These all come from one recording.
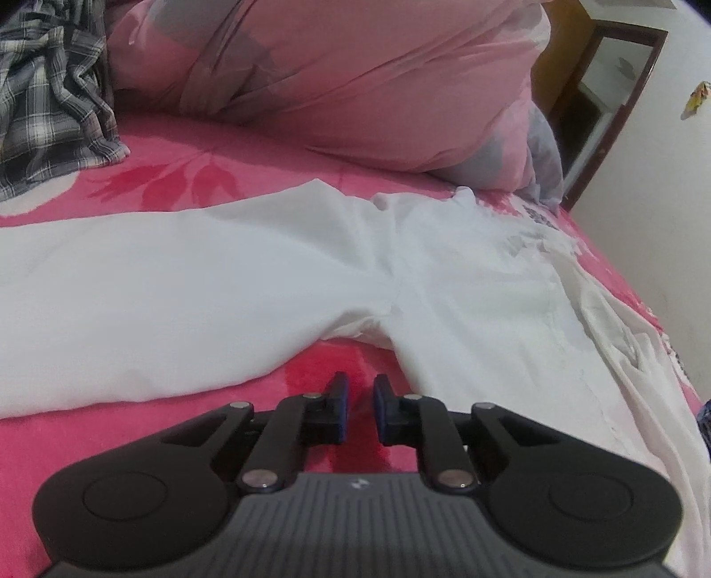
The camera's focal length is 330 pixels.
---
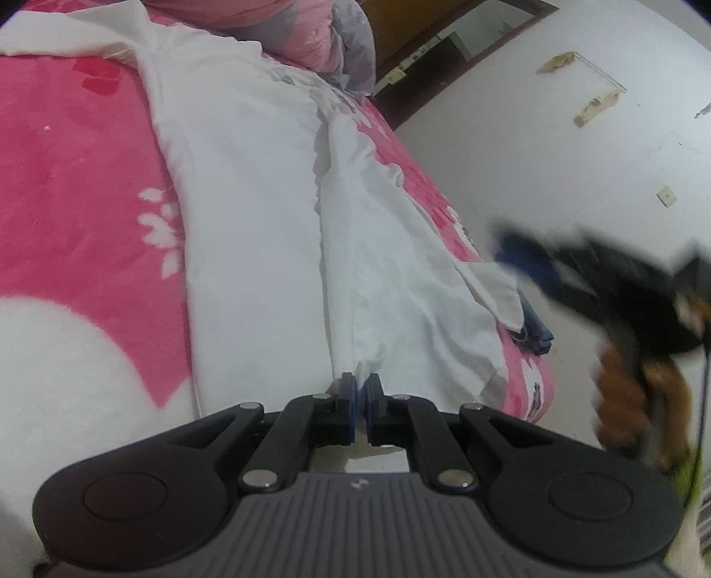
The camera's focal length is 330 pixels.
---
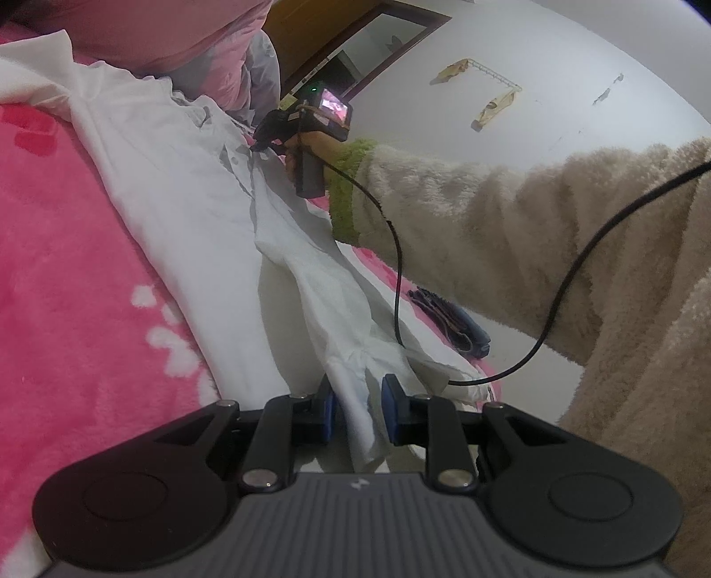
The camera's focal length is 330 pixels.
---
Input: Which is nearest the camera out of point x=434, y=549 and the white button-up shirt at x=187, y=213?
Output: Point x=434, y=549 sits closer.
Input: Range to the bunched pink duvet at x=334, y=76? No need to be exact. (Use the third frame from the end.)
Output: It's about 28 centimeters away.
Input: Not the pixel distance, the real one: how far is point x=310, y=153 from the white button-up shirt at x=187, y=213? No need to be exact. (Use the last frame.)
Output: approx 25 centimeters
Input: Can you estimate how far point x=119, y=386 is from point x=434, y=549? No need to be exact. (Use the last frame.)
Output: About 10 centimeters apart.
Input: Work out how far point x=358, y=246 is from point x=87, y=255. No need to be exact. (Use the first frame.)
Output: Around 18 centimeters, point to point.
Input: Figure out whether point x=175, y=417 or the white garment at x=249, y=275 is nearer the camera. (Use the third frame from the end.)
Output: It looks like point x=175, y=417 is nearer.
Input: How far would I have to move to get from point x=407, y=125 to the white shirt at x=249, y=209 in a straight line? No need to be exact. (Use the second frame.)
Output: Roughly 215 centimeters.
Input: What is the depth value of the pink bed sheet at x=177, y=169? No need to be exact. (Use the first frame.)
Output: I'd estimate 25 centimeters.
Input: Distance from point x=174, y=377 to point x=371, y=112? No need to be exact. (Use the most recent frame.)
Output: Around 215 centimeters, point to point.
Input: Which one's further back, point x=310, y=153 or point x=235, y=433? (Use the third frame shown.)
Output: Point x=310, y=153 is farther.
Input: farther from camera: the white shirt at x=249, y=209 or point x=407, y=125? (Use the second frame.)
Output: Point x=407, y=125 sits farther back.
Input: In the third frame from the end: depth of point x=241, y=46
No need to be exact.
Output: 24 centimeters, roughly.
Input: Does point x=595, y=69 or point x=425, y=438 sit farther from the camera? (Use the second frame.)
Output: It's point x=595, y=69.
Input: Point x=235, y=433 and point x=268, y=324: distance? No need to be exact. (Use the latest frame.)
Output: Around 9 centimeters.
